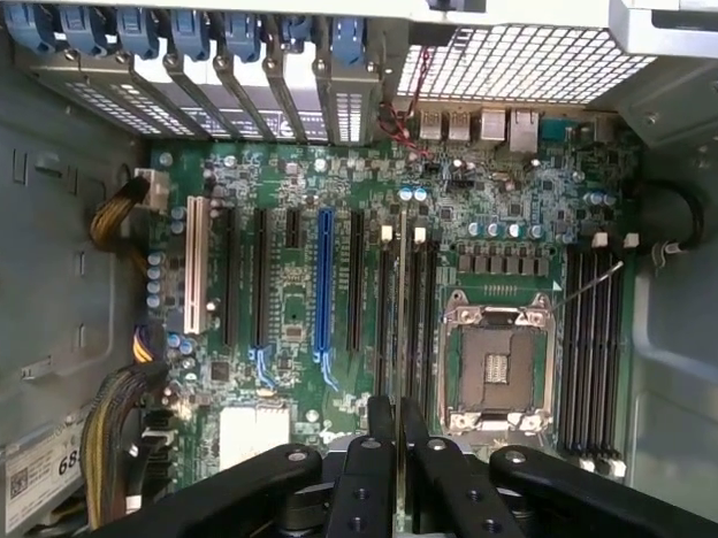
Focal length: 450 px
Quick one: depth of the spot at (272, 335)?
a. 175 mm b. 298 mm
b
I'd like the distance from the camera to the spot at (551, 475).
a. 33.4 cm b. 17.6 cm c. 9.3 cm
c
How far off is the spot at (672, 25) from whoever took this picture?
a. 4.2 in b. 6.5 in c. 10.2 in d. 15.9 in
b
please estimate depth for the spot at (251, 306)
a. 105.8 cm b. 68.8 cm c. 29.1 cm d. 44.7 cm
c
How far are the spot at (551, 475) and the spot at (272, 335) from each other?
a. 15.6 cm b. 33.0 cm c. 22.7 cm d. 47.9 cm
c
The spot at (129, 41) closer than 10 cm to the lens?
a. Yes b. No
b
